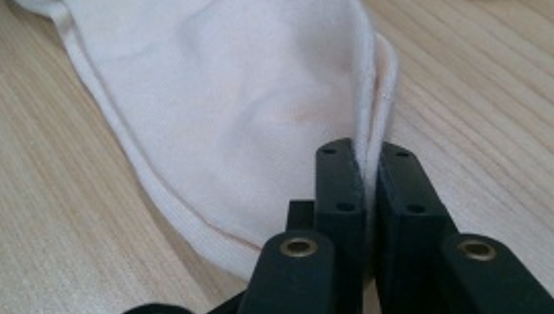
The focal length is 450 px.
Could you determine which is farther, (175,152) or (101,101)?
(101,101)

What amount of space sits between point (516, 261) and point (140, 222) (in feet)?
0.304

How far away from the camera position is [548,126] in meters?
0.121

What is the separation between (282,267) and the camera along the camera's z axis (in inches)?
2.55

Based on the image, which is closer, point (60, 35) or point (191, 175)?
point (191, 175)

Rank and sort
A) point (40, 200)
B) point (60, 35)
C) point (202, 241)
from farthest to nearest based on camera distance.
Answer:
point (60, 35) > point (40, 200) > point (202, 241)

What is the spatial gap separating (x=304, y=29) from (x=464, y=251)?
8.8cm

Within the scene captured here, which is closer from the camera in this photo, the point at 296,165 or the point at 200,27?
the point at 296,165

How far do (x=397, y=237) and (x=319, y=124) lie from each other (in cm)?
4.5

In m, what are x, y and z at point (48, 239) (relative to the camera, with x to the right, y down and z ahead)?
(-0.059, 0.022, 0.123)

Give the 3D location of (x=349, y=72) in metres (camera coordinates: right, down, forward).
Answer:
(0.020, -0.023, 0.120)

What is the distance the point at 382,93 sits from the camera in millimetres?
115

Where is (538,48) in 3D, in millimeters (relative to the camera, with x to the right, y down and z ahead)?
(85, -36, 137)

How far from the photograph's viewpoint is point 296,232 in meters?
0.072

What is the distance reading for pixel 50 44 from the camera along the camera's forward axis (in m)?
0.162

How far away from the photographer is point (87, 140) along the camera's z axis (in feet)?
0.456

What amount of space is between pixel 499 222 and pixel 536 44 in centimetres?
6.8

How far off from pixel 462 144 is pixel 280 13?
2.74 inches

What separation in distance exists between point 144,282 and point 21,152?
60mm

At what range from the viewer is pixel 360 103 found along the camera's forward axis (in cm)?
10.8

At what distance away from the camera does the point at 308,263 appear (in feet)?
0.215

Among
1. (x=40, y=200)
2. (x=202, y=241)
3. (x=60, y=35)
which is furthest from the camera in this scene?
(x=60, y=35)

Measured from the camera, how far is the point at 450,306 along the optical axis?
62 mm
